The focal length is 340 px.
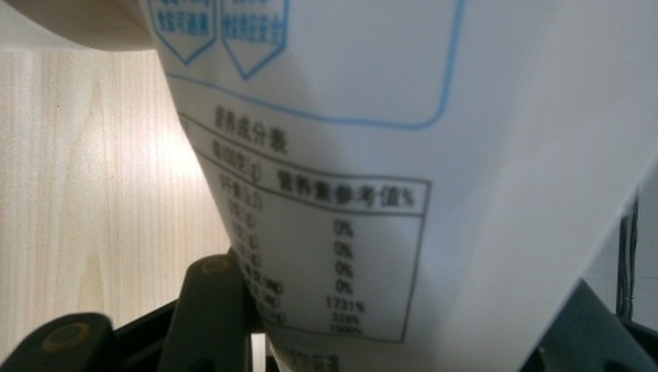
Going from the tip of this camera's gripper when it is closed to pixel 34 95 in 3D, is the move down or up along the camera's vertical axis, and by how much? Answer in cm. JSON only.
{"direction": "up", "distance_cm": 4.4}

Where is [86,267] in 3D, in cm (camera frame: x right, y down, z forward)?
(-11.3, 3.7, 15.6)

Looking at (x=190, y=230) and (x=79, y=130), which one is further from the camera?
(x=190, y=230)

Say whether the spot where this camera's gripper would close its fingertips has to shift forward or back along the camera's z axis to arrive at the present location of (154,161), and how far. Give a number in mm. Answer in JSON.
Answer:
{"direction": "forward", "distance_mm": 89}

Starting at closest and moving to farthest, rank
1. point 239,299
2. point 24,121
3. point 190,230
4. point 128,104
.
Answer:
point 239,299
point 24,121
point 128,104
point 190,230

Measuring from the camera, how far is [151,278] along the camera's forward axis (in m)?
0.205

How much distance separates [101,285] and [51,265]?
1.24 inches

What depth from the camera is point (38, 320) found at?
13.3cm

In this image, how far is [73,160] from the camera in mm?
147

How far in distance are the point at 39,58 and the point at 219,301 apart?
0.431 ft

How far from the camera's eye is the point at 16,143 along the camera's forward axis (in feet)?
0.403

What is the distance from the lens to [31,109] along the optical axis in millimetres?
128

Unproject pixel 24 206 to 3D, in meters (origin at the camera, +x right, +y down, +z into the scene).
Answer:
(-0.114, 0.007, 0.126)

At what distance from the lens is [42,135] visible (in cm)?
13.3

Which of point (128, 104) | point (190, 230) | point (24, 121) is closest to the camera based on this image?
point (24, 121)

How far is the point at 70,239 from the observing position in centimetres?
14.7

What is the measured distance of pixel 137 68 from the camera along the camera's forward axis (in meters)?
0.184

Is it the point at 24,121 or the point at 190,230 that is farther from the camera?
the point at 190,230

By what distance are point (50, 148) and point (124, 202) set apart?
5.1cm

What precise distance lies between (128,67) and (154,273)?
0.121 metres

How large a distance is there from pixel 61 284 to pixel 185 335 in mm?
121

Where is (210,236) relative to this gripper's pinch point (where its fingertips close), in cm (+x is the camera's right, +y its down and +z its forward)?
(-10.7, 3.3, 16.9)

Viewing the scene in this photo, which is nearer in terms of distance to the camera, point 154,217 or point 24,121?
point 24,121

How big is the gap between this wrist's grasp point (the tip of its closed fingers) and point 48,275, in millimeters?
129

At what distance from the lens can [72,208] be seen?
0.484ft

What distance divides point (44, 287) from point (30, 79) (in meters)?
0.082

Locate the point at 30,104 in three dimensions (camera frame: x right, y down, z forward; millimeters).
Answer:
(-113, -32, 127)
